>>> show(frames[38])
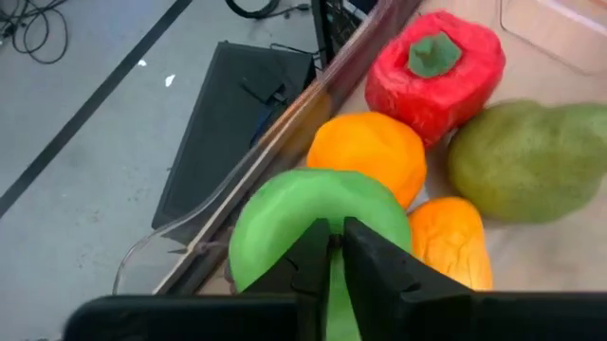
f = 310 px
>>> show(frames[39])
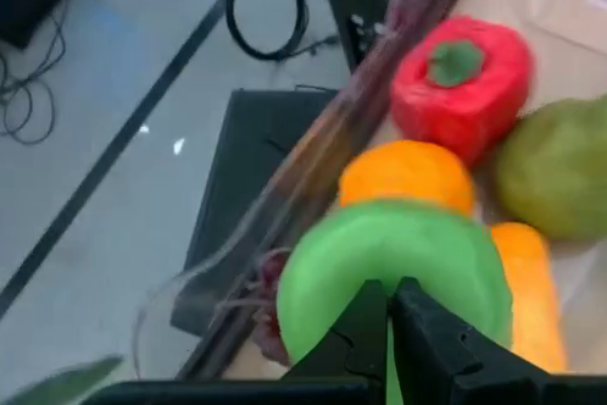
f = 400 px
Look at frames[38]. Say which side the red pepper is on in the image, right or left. right
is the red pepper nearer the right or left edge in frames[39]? right
